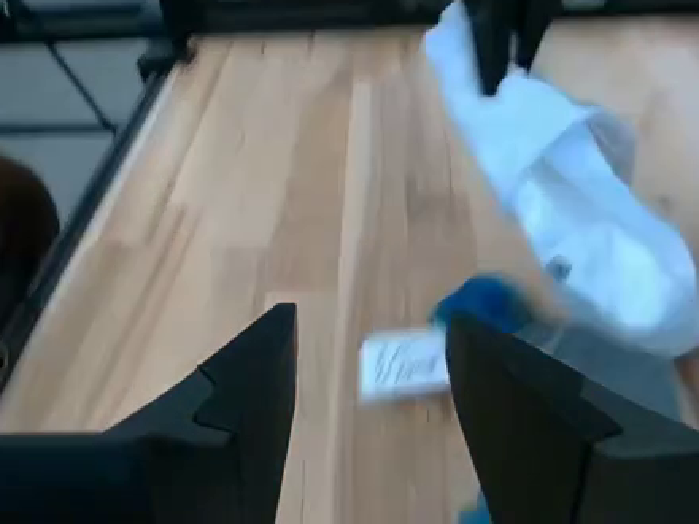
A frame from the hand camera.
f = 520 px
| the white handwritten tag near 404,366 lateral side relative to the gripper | Right. |
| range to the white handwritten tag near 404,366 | 26.5 cm. |
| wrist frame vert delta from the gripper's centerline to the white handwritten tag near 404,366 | 9.8 cm down. |
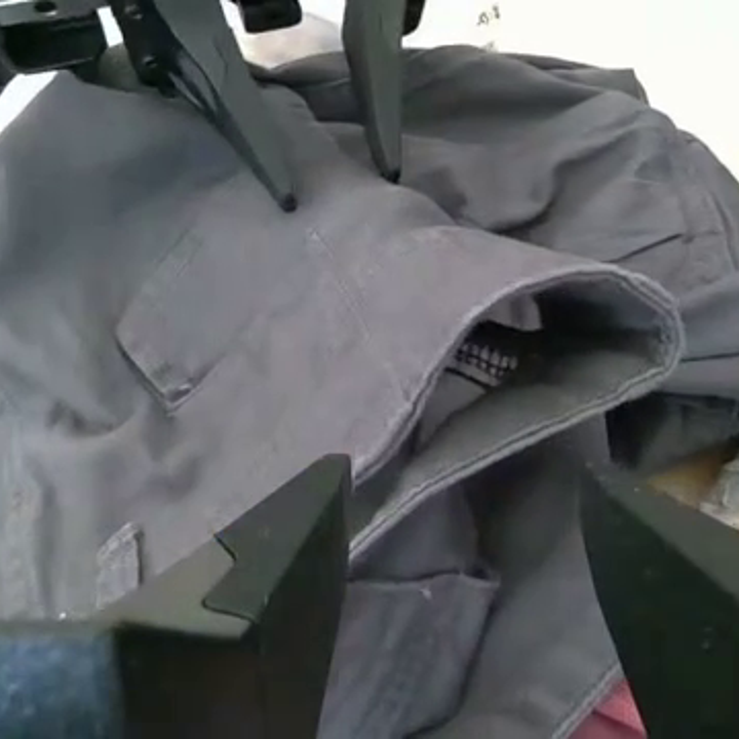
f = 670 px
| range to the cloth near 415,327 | 14.4 cm. |
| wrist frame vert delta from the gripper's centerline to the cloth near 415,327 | 1.4 cm up. |
